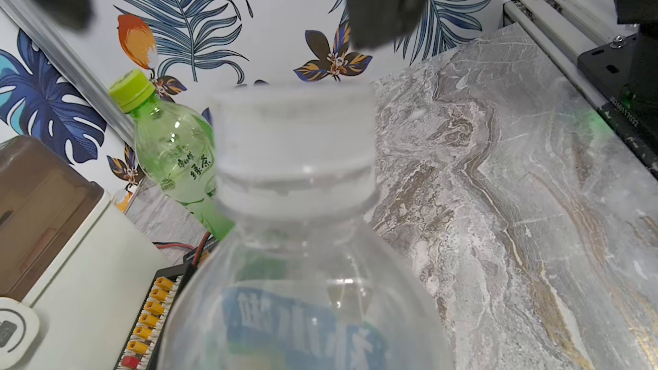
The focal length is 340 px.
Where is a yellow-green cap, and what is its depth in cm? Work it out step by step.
Location: (130, 88)
Edges: (116, 103), (148, 79)
Apparent size = √((148 − 116)² + (103 − 79)²) = 40 px
Physical size ≈ 2.9 cm
Depth = focal length × physical size / apparent size = 340 × 2.9 / 40 = 24.6 cm
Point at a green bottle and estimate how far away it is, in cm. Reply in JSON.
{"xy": [172, 156], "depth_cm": 26.9}
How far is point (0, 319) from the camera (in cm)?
27.4
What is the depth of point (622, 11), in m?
0.26
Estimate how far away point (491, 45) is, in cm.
47.2
